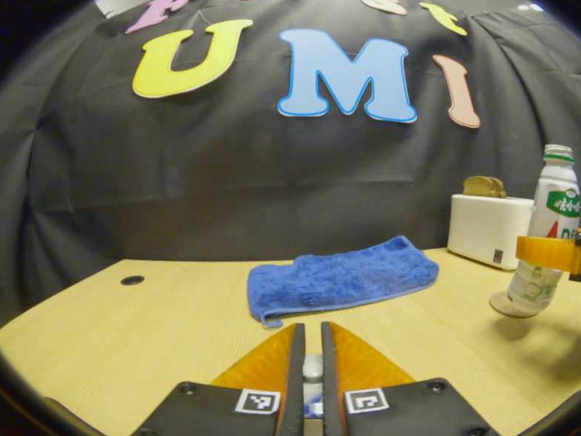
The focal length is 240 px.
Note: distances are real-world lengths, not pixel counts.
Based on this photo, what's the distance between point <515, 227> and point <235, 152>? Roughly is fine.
26 inches.

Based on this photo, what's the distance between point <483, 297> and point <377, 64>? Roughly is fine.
27 inches.

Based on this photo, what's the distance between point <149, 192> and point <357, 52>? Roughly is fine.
27 inches.

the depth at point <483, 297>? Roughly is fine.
11 inches.

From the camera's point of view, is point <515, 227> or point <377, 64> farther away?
Point <377, 64>.

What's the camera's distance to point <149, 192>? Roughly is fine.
21 inches.

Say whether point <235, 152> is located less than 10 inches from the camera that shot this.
Nope.

